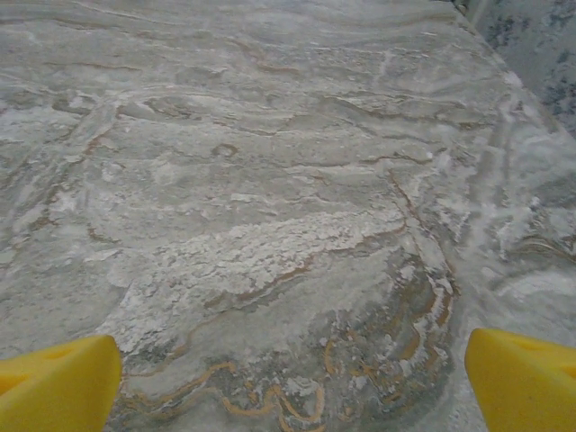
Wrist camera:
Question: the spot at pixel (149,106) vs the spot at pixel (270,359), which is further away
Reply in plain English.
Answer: The spot at pixel (149,106) is further.

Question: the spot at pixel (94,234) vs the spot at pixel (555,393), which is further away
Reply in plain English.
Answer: The spot at pixel (94,234) is further.

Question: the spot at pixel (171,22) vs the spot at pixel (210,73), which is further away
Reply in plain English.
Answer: The spot at pixel (171,22) is further.

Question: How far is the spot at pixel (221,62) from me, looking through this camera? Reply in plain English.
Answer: 258 millimeters from the camera.

